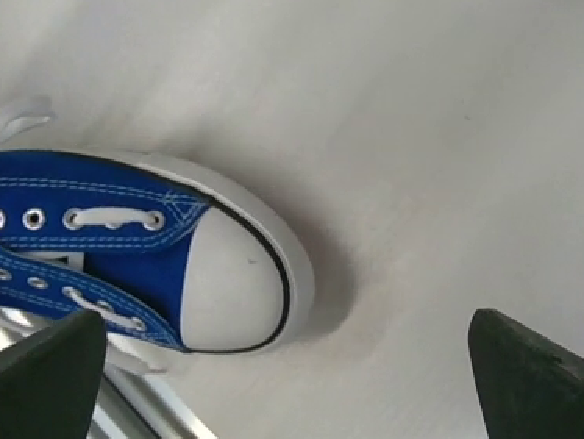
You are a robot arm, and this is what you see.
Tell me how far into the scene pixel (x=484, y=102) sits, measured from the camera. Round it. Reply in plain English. 30 centimetres, roughly.
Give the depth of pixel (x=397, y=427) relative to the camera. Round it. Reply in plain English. 30 centimetres, roughly.
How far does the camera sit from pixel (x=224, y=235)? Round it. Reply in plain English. The depth is 27 centimetres.
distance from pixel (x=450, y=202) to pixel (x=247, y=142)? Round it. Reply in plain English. It's about 12 centimetres.
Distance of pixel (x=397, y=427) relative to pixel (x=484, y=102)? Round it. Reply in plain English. It comes to 17 centimetres.
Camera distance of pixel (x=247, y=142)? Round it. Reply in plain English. The camera is 34 centimetres from pixel (x=247, y=142).
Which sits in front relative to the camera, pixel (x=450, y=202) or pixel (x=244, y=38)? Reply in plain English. Pixel (x=450, y=202) is the nearer one.
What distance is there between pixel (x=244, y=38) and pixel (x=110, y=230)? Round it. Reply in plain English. Close to 14 centimetres.
